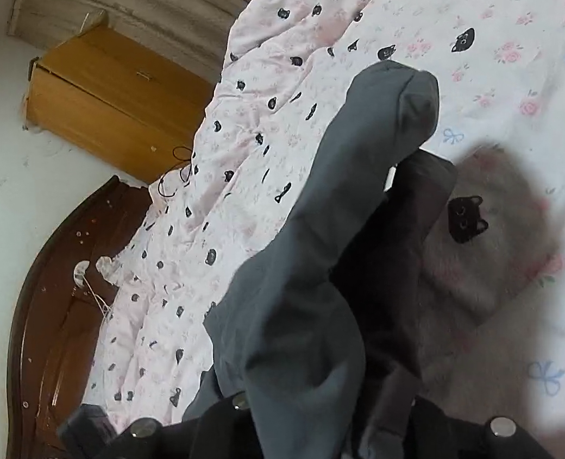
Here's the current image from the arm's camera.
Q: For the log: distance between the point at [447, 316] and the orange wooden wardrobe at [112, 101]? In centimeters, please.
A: 184.5 cm or so.
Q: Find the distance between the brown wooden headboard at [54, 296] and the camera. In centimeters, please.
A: Close to 126.9 cm.
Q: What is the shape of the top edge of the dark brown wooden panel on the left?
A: Its top edge is curved, like an arch.
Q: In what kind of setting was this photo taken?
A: It was taken indoors at a bed, in what looks like a bedroom.
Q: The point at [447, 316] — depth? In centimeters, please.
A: Looks like 14.5 cm.
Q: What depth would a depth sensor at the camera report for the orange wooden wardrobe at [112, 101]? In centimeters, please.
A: About 152.4 cm from the camera.
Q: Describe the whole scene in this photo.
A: A dark grey piece of fabric is held up in the foreground above pale pink bedding printed with black cats and flowers. Behind it, on the left, are a dark brown wooden headboard, a yellowish-brown wooden piece of furniture and a pale wall. The view is tilted, and dark gripper parts with round metal fasteners show along the bottom edge.
